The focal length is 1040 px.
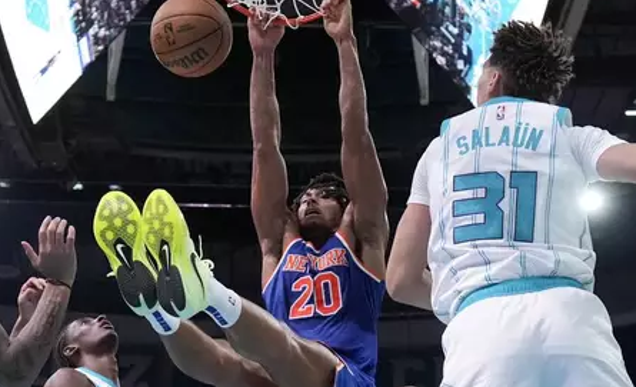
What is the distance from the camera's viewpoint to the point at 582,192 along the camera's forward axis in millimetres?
2840

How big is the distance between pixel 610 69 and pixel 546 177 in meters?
7.61

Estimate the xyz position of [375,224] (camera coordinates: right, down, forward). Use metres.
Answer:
(0.24, 0.13, 4.32)

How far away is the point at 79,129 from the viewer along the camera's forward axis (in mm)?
12103

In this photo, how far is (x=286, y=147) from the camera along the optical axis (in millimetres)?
12350

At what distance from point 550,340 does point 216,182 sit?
392 inches

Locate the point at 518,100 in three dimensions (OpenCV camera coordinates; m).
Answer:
(0.56, -0.26, 2.96)

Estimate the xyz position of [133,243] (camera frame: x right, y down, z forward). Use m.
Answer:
(-0.57, 0.15, 3.19)

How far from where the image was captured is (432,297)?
2.95m

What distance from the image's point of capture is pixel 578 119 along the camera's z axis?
11.2 metres

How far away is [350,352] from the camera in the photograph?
402cm

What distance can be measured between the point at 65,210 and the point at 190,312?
983 centimetres

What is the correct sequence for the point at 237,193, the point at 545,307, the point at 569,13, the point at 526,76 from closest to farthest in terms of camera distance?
the point at 545,307
the point at 526,76
the point at 569,13
the point at 237,193

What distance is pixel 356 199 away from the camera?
4.36 meters

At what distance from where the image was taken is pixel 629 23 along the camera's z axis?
9963 mm

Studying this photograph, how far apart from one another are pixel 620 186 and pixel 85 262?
6493 millimetres

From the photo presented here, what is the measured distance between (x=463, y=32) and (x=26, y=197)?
6164mm

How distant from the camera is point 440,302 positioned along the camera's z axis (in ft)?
9.28

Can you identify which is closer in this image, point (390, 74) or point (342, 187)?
point (342, 187)

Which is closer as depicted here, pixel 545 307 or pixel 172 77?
pixel 545 307

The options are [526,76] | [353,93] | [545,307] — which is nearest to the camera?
[545,307]

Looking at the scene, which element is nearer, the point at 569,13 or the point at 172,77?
the point at 569,13

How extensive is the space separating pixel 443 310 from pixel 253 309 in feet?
2.28
